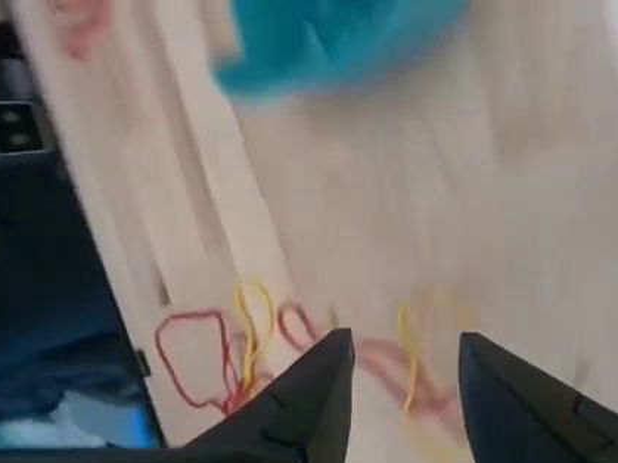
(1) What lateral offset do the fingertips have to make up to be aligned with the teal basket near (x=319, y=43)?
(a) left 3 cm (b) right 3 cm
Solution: (a)
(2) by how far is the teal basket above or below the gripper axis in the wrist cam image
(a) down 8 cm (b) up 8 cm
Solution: (b)
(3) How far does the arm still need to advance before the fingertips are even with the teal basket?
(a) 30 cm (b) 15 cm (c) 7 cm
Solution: (b)
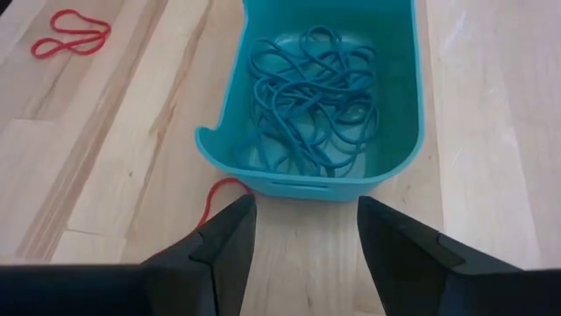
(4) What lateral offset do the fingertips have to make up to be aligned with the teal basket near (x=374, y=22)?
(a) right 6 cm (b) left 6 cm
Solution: (a)
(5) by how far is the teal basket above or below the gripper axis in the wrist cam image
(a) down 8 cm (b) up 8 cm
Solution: (b)
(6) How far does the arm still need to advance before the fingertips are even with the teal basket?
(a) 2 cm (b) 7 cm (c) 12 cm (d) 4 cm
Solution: (c)
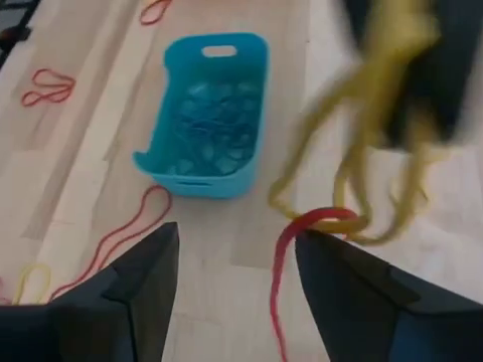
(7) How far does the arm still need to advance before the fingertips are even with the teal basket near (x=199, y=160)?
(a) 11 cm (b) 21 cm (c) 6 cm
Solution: (b)
